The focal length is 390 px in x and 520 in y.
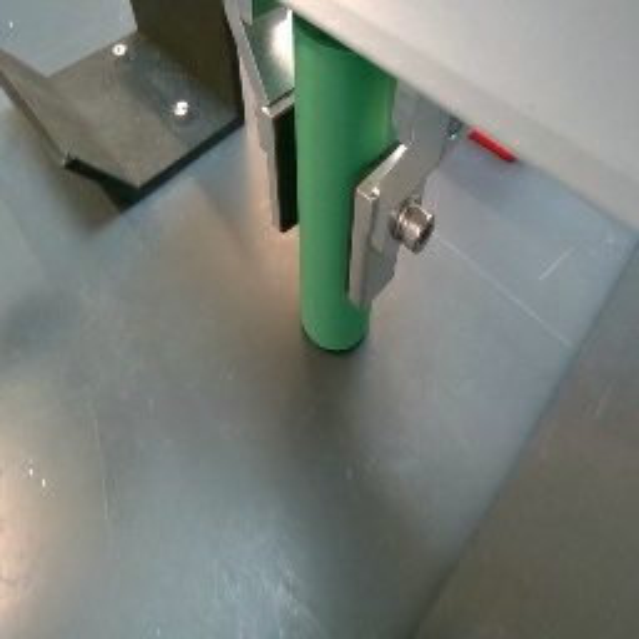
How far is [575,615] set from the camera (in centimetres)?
10.0

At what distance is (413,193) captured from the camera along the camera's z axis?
0.385ft

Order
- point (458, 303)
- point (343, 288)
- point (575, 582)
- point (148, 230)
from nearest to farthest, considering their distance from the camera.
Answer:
point (575, 582), point (343, 288), point (458, 303), point (148, 230)

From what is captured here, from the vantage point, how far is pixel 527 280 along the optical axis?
0.193 metres

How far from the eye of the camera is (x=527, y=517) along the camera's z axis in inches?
4.98

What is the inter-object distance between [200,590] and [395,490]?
0.075 m

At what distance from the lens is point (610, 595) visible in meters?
0.099

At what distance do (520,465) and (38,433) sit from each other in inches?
7.47

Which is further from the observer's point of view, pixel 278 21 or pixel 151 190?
pixel 151 190

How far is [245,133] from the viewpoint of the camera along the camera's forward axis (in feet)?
0.801

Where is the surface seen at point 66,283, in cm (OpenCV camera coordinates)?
(-12.2, -1.3, 19.2)

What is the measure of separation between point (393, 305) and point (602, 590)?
11.0 cm

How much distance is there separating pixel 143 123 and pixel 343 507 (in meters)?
0.206

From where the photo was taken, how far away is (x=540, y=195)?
0.220 metres

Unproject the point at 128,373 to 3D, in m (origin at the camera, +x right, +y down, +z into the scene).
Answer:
(-0.081, 0.018, 0.170)

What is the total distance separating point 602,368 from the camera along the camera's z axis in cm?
15.2

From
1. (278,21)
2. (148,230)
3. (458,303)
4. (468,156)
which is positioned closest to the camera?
(278,21)

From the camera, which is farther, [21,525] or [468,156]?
[468,156]

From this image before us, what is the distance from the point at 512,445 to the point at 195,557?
0.415 ft

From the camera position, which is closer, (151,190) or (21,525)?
(21,525)

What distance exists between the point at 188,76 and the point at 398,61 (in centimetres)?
22.6

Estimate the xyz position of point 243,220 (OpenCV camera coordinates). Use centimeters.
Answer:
(-3.7, -4.0, 21.0)

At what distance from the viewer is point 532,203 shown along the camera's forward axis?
21.7 cm
